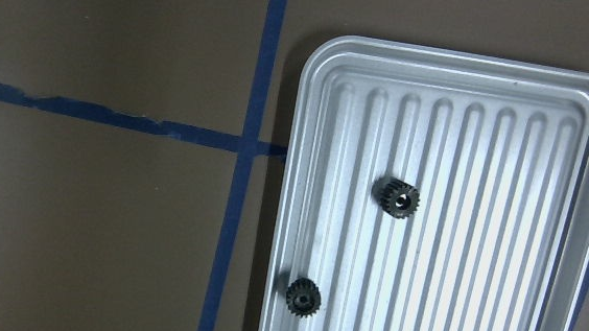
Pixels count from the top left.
Edge to edge, the gear at pixel (x=302, y=298) spans 2.0 cm.
The camera sees the ribbed silver tray at pixel (x=480, y=272) at a depth of 31.4 cm.
